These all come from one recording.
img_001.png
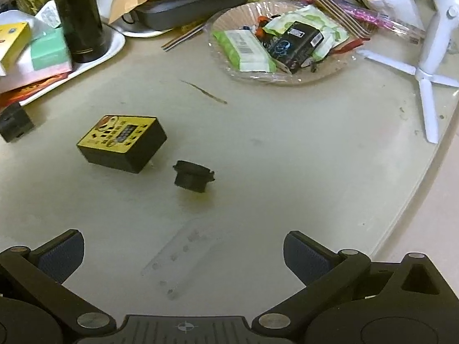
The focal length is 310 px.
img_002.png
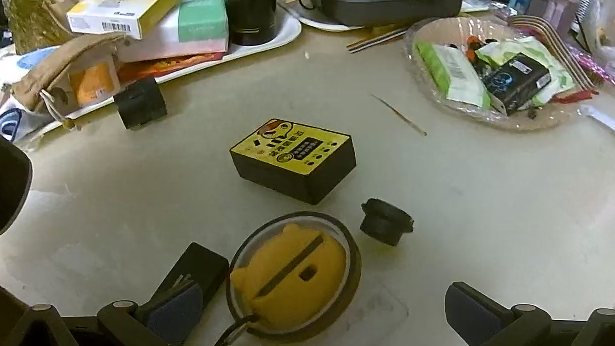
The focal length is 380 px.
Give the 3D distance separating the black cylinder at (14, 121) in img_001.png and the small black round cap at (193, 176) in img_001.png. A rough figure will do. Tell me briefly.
25cm or so.
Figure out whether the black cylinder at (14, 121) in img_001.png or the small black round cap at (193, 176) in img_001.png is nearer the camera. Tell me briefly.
The small black round cap.
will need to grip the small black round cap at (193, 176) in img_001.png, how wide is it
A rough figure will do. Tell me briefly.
Looks like 3cm.
